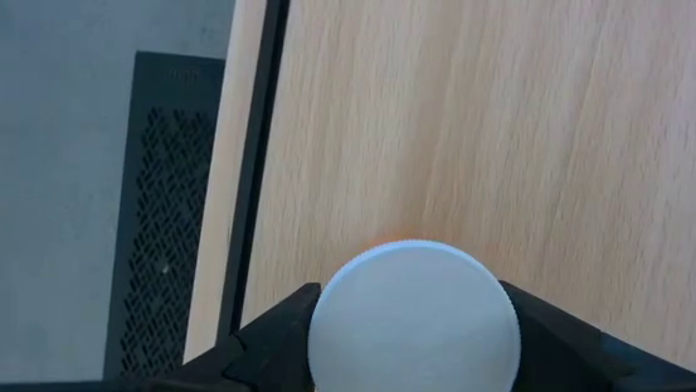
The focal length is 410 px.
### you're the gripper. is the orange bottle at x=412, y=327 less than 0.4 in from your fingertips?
no

